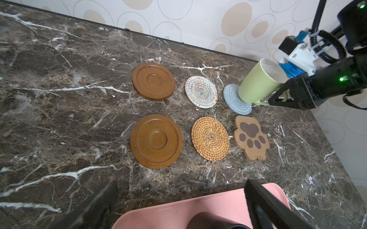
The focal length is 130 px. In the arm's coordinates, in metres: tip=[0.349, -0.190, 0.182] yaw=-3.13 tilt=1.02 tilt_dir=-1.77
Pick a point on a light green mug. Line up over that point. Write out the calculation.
Light green mug: at (258, 83)
Where the gripper would land: (150, 192)
Gap right in the image ≈ 0.242 m
Gap up in the image ≈ 0.229 m
Image right, in the arm's axes = (cos(yaw), sin(yaw)) = (cos(-3.13), sin(-3.13)) = (-1.000, -0.012)
Image up, in the arm's axes = (-sin(yaw), cos(yaw)) = (0.012, -1.000)
Move = gap right * image right + gap up * image up = 0.242 * (-1.000, -0.012) + 0.229 * (0.012, -1.000) = (-0.239, -0.232) m
Goal = tip + move = (0.349, -0.190) + (-0.239, -0.232) = (0.110, -0.422) m
Distance to move = sqrt((-0.239)^2 + (-0.232)^2) = 0.333 m
Lined up already (within 0.02 m)? 0.333 >= 0.02, so no
